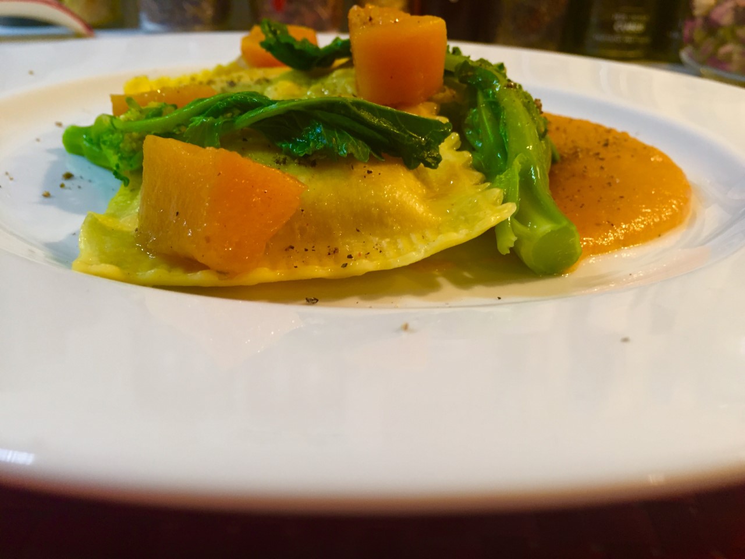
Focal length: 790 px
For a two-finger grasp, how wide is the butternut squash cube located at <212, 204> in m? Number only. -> 0.028
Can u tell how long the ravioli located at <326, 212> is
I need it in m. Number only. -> 0.089
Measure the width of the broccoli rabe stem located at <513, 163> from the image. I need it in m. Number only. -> 0.016
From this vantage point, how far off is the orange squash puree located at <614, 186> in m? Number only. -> 0.196
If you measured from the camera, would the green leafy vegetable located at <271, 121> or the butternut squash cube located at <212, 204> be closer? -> butternut squash cube
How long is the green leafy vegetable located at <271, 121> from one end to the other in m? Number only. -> 0.082
